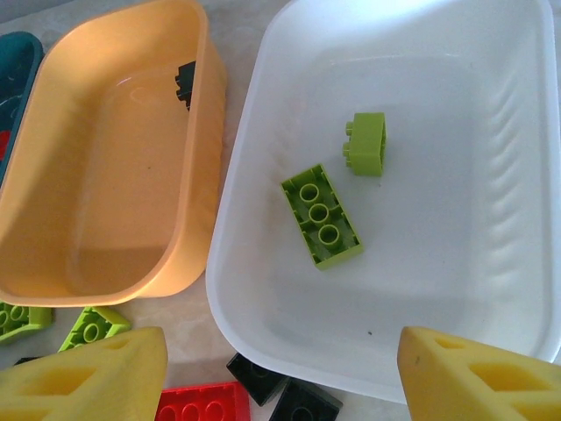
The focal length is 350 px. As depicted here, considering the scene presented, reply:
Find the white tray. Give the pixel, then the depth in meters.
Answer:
(473, 290), 0.201 meters

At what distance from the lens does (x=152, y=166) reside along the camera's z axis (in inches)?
11.98

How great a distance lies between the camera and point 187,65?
0.290 meters

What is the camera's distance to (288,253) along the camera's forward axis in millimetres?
241

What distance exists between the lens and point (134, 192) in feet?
0.986

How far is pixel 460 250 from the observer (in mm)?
211

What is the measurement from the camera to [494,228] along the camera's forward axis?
204mm

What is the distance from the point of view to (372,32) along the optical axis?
0.813 feet

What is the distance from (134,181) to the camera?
30.5cm

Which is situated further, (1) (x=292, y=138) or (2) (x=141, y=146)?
(2) (x=141, y=146)

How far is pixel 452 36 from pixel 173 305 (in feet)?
0.908

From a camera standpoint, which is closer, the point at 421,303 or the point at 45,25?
the point at 421,303

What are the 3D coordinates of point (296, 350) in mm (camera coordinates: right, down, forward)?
(9, 78, 198)

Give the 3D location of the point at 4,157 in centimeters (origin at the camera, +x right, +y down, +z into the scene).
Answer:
(-21.7, -4.5, 26.8)

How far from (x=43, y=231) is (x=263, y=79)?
21.7 centimetres

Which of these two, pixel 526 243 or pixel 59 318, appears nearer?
pixel 526 243

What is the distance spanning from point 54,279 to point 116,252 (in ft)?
0.166

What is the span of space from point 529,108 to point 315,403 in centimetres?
19.5
